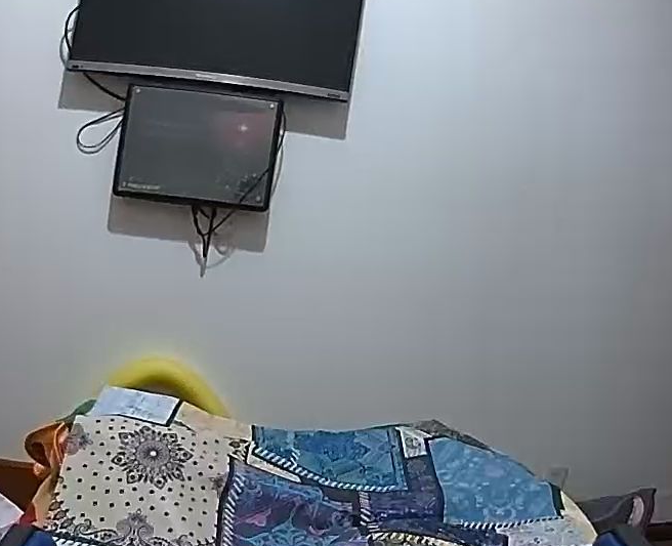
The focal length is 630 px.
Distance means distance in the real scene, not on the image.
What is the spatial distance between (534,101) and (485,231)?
0.427 meters

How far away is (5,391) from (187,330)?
1.818 ft

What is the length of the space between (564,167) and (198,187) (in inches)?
42.13

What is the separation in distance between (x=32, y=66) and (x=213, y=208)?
65.0 cm

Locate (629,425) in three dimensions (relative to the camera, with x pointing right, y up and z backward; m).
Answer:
(1.007, -0.496, -1.941)

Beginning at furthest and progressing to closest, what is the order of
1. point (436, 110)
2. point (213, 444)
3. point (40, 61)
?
point (436, 110)
point (40, 61)
point (213, 444)

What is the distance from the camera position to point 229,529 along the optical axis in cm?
75.9

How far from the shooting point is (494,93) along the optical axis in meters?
1.747

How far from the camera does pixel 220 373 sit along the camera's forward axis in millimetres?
1671

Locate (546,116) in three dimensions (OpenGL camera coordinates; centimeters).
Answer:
(62.7, 48.2, -178.5)

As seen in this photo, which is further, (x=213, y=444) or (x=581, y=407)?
(x=581, y=407)

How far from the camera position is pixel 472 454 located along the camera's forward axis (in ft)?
3.309

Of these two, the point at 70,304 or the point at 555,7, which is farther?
the point at 555,7

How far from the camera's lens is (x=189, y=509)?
29.11 inches

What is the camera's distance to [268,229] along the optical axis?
65.42 inches

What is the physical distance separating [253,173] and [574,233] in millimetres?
973

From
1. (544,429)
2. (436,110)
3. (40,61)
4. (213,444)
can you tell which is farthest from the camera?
(544,429)

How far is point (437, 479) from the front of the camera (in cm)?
96.3

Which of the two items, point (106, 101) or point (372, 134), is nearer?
point (106, 101)

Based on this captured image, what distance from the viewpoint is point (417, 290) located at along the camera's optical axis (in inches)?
68.92

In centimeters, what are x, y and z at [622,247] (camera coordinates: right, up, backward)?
(91.0, 10.1, -186.7)

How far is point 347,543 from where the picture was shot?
0.697 metres

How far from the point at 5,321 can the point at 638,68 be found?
2071 millimetres
